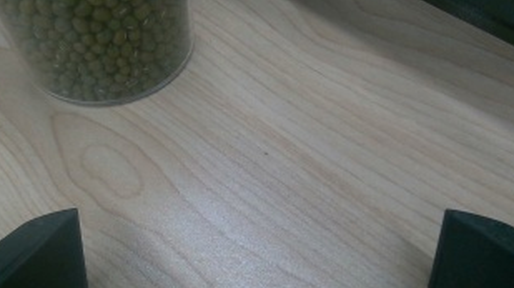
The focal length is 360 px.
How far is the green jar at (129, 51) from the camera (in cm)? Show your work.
Real span ≈ 5.2 cm
Opposite edges: (22, 51), (190, 51)
Span in the image = 190 - 22 = 168 px
Distance = focal length · real span / span in the image = 360 · 5.2 / 168 = 11.1 cm
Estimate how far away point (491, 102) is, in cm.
11.6
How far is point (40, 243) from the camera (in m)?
0.065
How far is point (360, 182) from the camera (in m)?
0.104
